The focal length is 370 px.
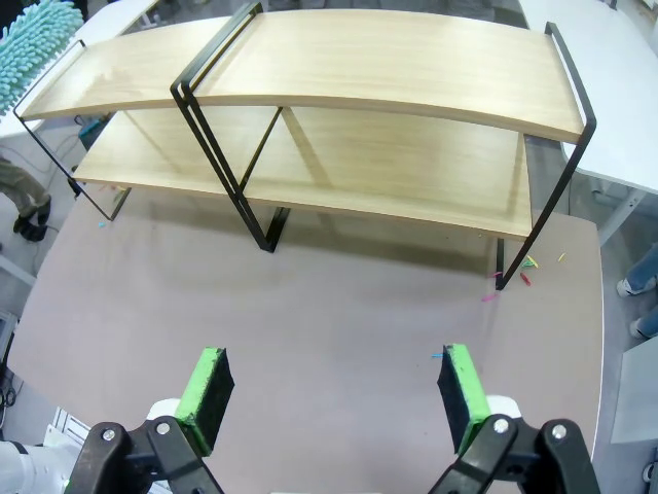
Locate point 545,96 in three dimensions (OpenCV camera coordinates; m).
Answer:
(0.201, -0.150, 0.294)

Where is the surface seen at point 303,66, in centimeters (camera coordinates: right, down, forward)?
(-3.0, -18.8, 34.2)

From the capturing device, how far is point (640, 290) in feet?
4.005

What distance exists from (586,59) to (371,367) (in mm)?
1099

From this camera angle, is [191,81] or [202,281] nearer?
[191,81]

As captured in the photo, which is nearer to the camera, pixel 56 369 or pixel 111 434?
pixel 111 434

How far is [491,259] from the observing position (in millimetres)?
586

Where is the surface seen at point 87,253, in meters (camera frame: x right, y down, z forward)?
(-0.542, -0.001, 0.699)

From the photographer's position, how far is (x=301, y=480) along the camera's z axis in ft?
1.494

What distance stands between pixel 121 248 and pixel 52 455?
46.4 centimetres

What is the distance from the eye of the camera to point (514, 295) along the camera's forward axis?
1.803 ft

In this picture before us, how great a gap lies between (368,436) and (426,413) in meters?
0.088

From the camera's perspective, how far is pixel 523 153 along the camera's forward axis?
0.484 meters

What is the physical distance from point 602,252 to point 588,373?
124.8 centimetres

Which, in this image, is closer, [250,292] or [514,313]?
[514,313]

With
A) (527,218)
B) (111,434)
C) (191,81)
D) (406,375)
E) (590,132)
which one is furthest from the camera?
(406,375)

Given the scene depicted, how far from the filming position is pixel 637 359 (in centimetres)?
101.1

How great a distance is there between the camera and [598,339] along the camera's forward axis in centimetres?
48.9

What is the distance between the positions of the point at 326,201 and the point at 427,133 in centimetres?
18.9

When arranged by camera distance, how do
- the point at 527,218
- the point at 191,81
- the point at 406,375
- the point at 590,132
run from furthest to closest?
1. the point at 406,375
2. the point at 527,218
3. the point at 191,81
4. the point at 590,132

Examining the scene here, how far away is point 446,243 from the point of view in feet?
1.998

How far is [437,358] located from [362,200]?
0.255m

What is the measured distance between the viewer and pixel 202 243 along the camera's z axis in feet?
2.200
